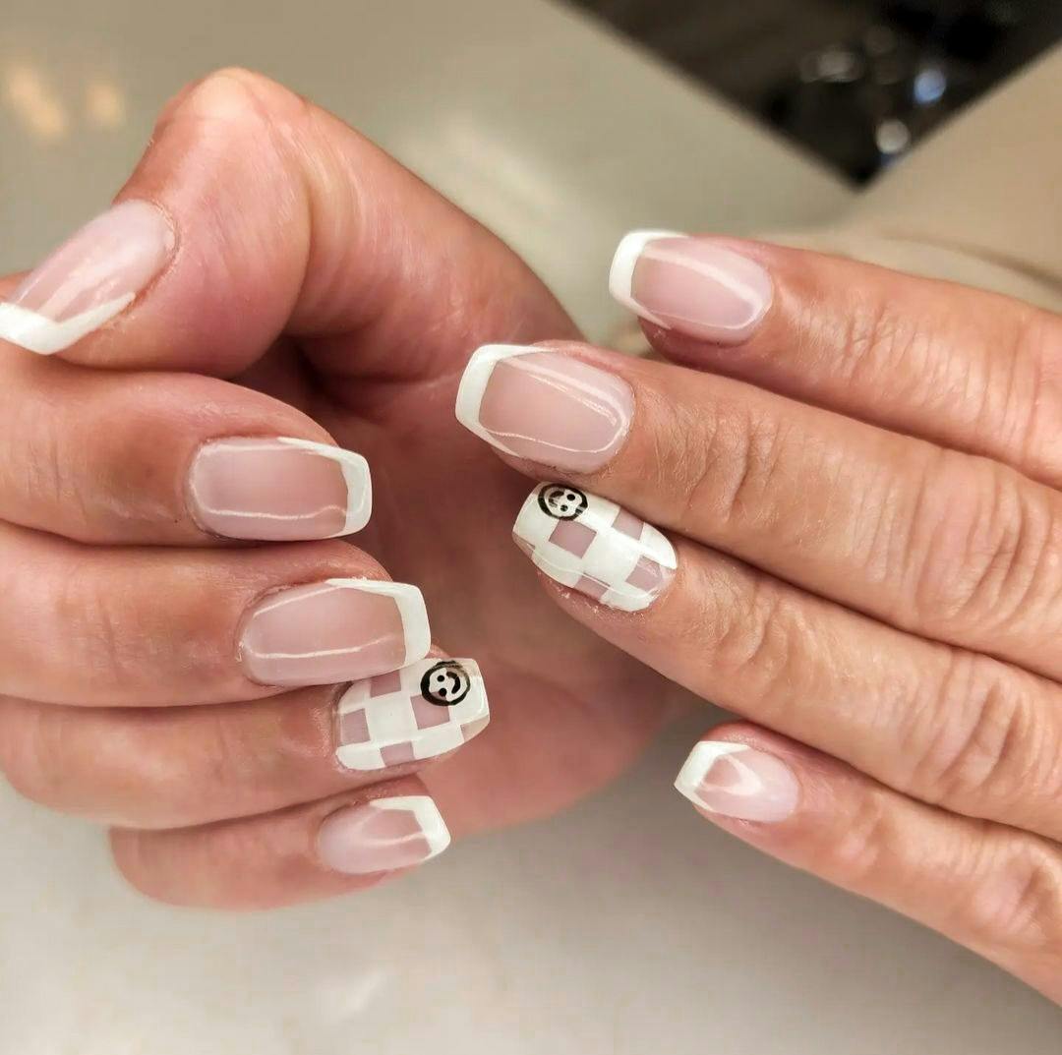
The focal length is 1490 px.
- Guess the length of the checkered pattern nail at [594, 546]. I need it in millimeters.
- 15 millimeters
